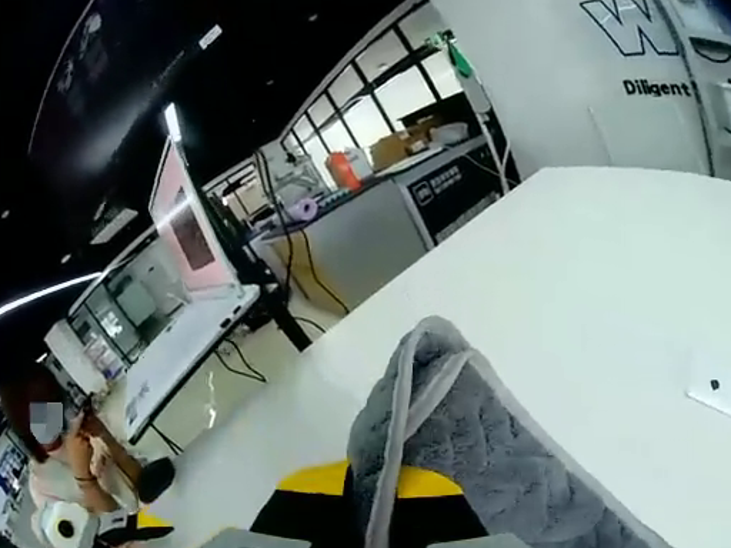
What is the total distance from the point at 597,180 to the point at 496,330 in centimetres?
50.4

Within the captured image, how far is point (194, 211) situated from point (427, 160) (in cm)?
183.5

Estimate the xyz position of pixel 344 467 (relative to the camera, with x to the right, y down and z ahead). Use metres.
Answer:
(-0.008, 0.067, 0.089)

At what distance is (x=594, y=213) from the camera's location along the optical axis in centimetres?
39.6

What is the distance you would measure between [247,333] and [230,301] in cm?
296.9

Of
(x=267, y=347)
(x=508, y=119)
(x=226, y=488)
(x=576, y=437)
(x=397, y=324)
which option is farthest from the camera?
(x=267, y=347)

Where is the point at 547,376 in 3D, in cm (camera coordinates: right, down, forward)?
(15.9, 8.3, 21.6)

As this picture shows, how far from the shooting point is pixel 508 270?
38.5 cm

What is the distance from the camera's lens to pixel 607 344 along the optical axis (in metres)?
0.202

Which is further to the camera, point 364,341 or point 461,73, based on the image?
point 461,73

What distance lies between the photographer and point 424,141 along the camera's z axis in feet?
8.059

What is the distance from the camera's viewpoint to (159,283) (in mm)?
4649

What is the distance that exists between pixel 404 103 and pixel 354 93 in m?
0.955

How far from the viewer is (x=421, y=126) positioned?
256.3 centimetres

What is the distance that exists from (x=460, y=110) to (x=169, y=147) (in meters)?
2.687

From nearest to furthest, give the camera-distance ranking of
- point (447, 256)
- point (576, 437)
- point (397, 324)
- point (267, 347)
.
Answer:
1. point (576, 437)
2. point (397, 324)
3. point (447, 256)
4. point (267, 347)

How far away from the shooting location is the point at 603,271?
11.01 inches

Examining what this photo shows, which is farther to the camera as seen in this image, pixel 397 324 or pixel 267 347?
pixel 267 347

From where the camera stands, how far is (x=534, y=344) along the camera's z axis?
0.835 ft

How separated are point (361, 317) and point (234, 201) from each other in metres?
5.400

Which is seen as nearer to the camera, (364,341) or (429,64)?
(364,341)

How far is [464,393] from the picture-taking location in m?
0.132

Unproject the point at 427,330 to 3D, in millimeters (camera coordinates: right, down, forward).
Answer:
(26, 24, 124)
